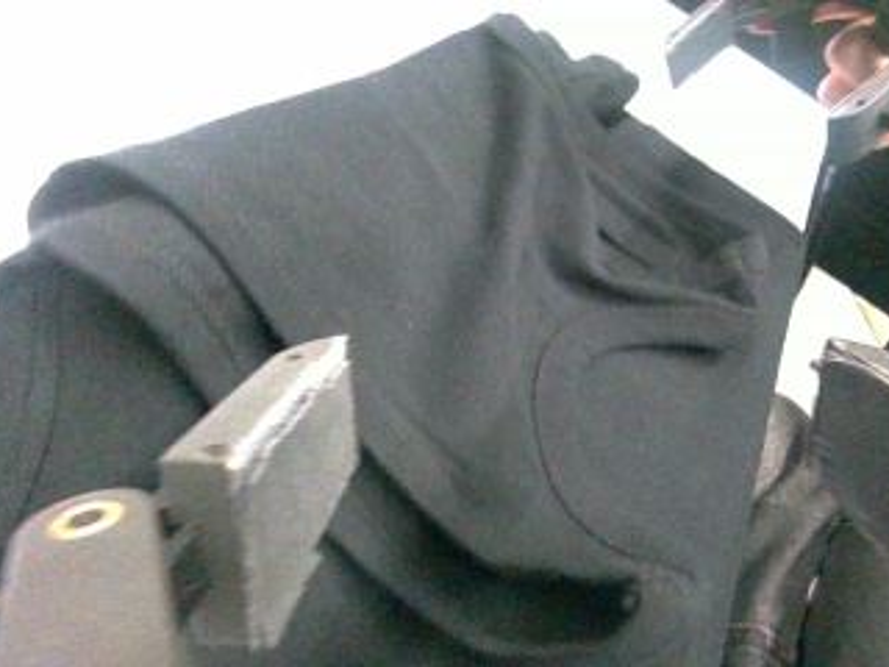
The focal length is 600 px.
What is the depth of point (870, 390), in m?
0.085
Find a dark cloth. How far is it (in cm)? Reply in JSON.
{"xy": [443, 209], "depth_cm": 20.9}
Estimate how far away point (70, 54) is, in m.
0.211
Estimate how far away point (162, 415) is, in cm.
13.5
